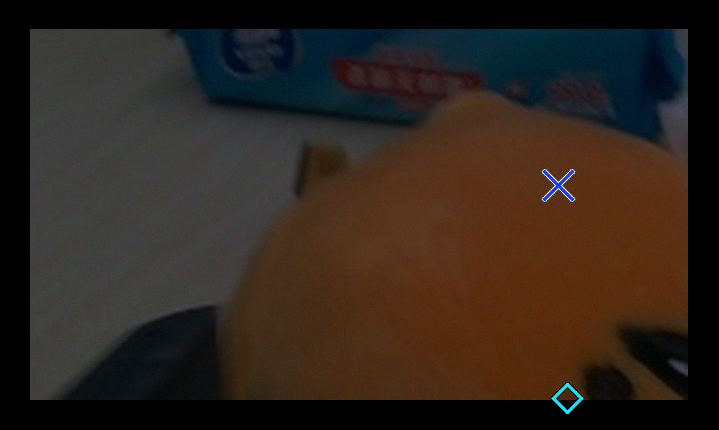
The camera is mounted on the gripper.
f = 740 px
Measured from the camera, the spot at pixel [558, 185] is nine centimetres away.
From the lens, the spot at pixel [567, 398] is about eight centimetres away.
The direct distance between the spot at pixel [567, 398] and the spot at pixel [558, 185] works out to three centimetres.
